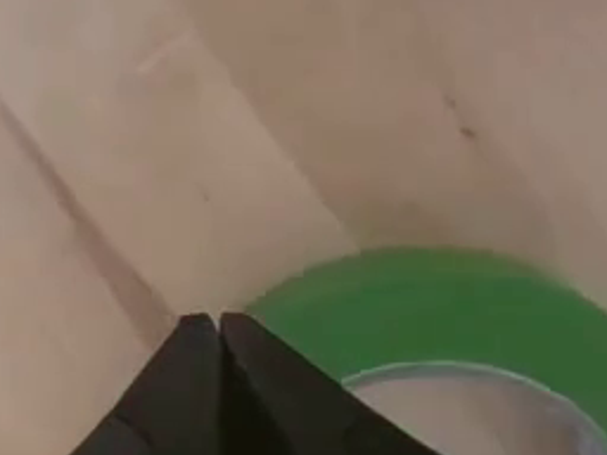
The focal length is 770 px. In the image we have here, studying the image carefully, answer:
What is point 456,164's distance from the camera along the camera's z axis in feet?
0.588

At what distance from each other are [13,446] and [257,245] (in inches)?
3.22

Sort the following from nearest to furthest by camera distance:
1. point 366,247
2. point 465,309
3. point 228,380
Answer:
point 228,380
point 465,309
point 366,247

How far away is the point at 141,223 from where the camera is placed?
17.8cm

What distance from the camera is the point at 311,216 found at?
0.179 m

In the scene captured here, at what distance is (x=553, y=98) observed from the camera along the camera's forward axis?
0.178 meters

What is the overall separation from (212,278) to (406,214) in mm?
46

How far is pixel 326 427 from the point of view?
0.237 ft

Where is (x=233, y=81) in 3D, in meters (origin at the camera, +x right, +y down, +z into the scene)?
(-0.016, -0.033, 0.174)

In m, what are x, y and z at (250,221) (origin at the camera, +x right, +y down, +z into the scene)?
(-0.013, -0.001, 0.179)

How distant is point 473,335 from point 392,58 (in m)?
0.062

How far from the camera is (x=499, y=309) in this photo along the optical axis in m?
0.158

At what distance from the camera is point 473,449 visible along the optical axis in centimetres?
19.1

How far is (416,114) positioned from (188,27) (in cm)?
5.4

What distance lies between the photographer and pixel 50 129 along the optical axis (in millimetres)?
173

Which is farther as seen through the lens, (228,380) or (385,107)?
(385,107)

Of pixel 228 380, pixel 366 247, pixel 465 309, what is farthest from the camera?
pixel 366 247

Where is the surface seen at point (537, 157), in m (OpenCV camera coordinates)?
(0.049, -0.015, 0.180)

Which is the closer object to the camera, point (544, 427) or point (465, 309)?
point (465, 309)

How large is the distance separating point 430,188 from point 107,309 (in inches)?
3.14

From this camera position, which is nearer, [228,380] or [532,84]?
[228,380]

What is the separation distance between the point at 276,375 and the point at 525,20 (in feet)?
0.390

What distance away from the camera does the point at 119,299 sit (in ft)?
0.594
